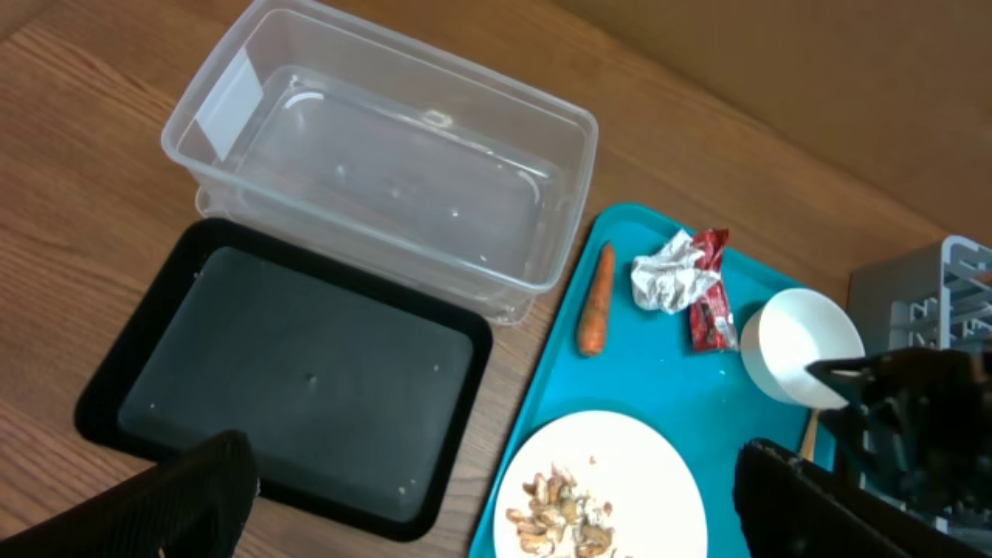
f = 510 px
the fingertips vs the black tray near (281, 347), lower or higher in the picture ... Lower.
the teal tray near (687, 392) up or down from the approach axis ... Down.
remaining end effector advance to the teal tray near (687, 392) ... 0.327 m.
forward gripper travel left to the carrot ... 0.355 m.
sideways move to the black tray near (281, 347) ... Left: 0.184 m.
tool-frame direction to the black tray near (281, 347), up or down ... Down.
